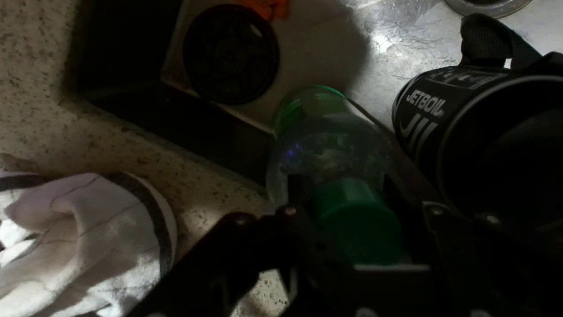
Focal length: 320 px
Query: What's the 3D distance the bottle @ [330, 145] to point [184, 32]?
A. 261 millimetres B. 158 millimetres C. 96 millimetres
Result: A
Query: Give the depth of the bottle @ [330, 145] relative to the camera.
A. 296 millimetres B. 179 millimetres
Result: B
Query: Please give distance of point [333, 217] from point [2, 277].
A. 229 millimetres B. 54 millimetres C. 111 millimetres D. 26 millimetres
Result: A
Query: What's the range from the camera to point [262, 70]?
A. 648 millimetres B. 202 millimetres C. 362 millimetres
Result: C
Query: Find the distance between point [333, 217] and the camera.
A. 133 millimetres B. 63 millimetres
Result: A
